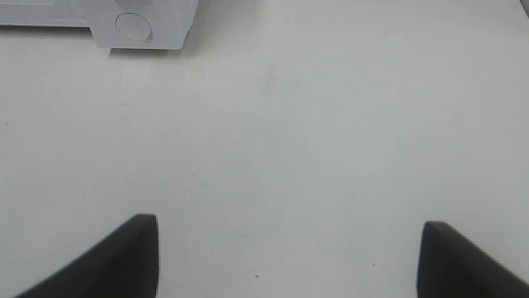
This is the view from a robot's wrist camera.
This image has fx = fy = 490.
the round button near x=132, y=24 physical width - 3.5 cm
